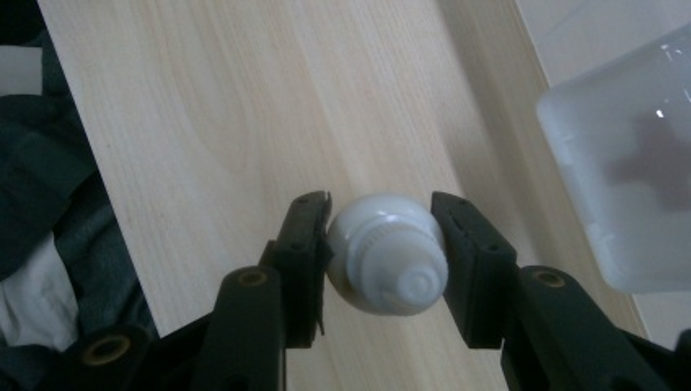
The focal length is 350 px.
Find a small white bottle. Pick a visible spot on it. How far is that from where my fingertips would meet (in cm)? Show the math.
Where the fingertips would meet: at (372, 222), depth ≈ 11.2 cm
Small white bottle: at (387, 272), depth ≈ 7.4 cm
Forward = object depth − fingertip depth = 7.4 − 11.2 = -3.8 cm
Right of the fingertips ≈ 0.0 cm
Down from the fingertips ≈ 0.8 cm
Distance = √(forward² + right² + down²) = √((-3.8)² + 0.0² + 0.8²) = 3.9 cm
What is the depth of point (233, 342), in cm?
5.3
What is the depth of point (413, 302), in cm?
7.2
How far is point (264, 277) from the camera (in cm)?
7.0
